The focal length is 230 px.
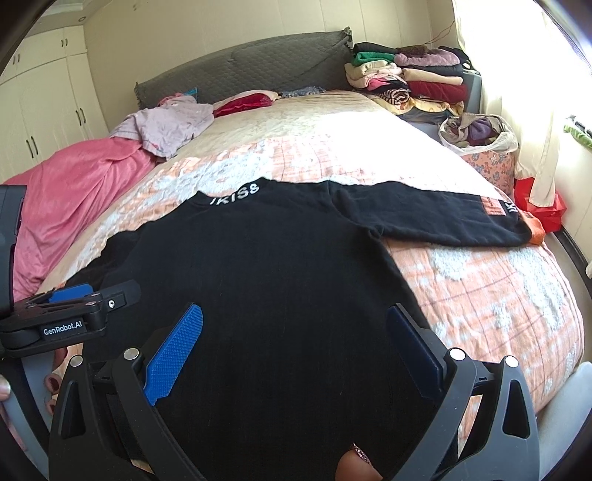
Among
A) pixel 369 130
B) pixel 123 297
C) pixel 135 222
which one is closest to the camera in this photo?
pixel 123 297

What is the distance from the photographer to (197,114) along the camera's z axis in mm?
1317

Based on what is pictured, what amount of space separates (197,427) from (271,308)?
0.480ft

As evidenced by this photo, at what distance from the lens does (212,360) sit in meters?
0.188

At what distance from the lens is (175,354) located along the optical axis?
0.256ft

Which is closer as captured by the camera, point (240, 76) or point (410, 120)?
point (410, 120)

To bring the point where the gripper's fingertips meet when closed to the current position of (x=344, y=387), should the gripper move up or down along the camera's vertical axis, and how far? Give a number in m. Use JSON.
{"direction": "down", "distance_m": 0.085}

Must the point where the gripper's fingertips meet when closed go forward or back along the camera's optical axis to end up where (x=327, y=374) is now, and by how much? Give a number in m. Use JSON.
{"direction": "forward", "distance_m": 0.040}

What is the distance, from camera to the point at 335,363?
0.174 metres

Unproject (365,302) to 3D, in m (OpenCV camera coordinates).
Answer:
(0.069, 0.058, 0.210)

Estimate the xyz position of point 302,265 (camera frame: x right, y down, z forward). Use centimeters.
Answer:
(1.0, 2.6, 25.9)

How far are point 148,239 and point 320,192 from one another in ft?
1.025

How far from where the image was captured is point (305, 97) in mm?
1412

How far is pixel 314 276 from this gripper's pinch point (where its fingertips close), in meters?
0.117

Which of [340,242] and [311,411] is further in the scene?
[340,242]

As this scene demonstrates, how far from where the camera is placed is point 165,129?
878 millimetres

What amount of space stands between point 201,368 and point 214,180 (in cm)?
44.0

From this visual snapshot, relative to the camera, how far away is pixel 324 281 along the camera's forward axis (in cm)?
23.8

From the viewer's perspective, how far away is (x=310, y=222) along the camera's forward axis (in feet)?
1.034

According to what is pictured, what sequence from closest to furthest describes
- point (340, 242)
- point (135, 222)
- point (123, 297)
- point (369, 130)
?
1. point (123, 297)
2. point (340, 242)
3. point (135, 222)
4. point (369, 130)

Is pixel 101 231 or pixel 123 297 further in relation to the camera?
pixel 101 231

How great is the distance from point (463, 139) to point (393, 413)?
4.904ft

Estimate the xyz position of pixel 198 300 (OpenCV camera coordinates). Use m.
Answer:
(-0.111, 0.067, 0.239)

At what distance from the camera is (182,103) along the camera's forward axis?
1.314 m

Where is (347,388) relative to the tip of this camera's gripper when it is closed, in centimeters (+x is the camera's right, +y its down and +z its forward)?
(4.4, 8.5, 2.8)

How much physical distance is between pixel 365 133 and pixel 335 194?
41.2cm

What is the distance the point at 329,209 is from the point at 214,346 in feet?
0.782
